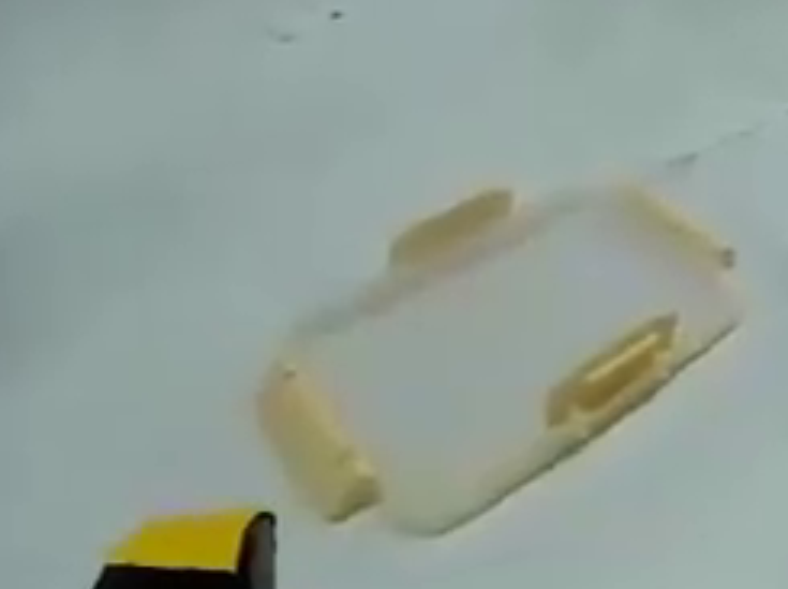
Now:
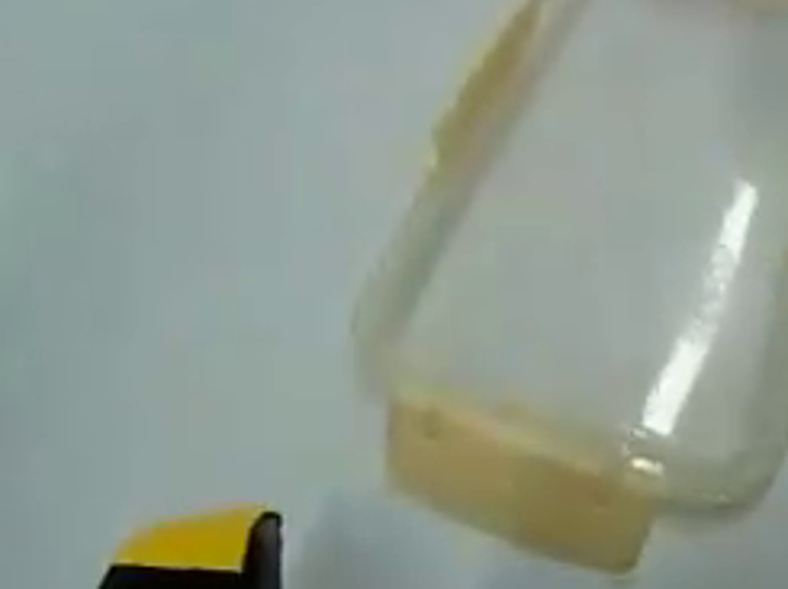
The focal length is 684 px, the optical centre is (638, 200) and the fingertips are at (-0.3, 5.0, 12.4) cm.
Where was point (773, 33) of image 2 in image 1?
[681, 287]
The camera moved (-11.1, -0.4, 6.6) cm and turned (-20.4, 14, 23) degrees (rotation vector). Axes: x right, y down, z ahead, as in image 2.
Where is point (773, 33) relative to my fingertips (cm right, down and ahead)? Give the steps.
Match in image 1: (681, 287)
Lens distortion: small
Without the rotation = (681, 287) rotated by (20.4, -14, -23) degrees = (496, 55)
Shift in x = 496 - 773 = -277 px
Pixels from centre = 496 - 638 = -142 px
Depth = (focal length · move right - pixels from centre · move ahead) / shift = (684 · (-11.1) - (-142) · 6.6) / (-277) = (-7592.4 - (-937.2)) / (-277) = -6655.2 / (-277) = 24.0 cm
Right of the camera ≈ 4.9 cm
Down from the camera ≈ -6.1 cm
From the fingertips = (right, down, depth) - fingertips = (4.9, -6.1, 24.0) - (-0.3, 5.0, 12.4) = (5.2, -11.1, 11.6) cm
Between the fingers? no
